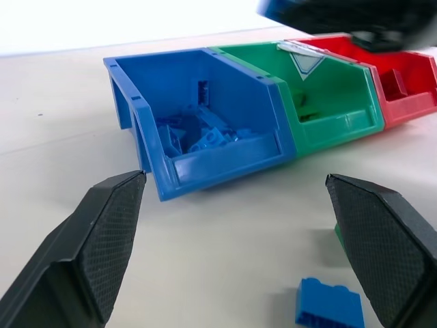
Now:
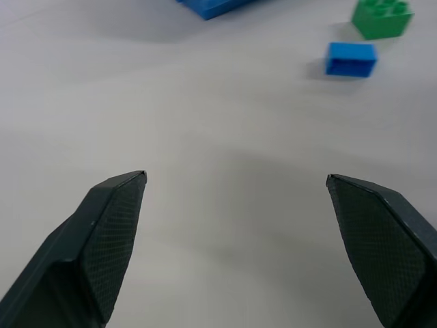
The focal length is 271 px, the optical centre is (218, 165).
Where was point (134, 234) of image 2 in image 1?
on the gripper
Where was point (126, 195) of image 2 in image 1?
on the gripper
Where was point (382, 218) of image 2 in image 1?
on the gripper
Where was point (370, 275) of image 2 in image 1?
on the gripper
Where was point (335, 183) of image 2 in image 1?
on the gripper
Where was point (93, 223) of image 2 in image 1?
on the gripper
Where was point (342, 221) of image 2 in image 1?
on the gripper
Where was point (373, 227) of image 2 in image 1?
on the gripper
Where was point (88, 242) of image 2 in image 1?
on the gripper
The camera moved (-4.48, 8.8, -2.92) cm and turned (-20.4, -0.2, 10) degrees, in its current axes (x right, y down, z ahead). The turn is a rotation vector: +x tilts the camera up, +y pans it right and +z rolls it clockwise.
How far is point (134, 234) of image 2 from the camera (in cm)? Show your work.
In image 1: it moves with the camera, so can't triangulate
Estimated depth ≈ 8.7 cm
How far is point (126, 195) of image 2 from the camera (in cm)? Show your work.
In image 1: it moves with the camera, so can't triangulate
Estimated depth ≈ 7.9 cm
